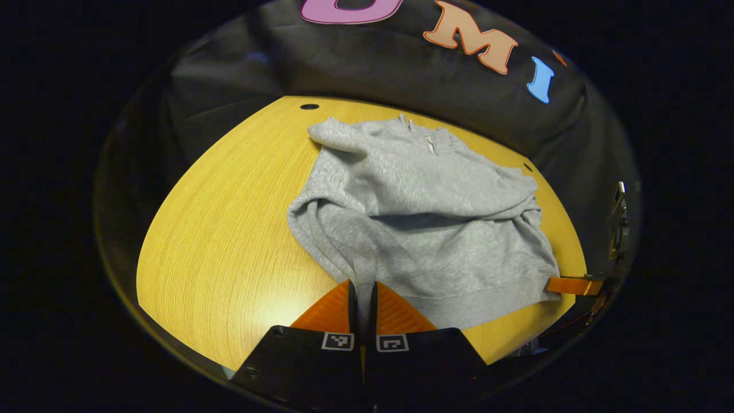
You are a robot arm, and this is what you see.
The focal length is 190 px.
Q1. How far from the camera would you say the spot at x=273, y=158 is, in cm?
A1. 25.6

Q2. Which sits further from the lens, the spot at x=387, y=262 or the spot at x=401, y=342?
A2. spot at x=387, y=262

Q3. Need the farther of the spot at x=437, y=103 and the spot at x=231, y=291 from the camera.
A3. spot at x=437, y=103

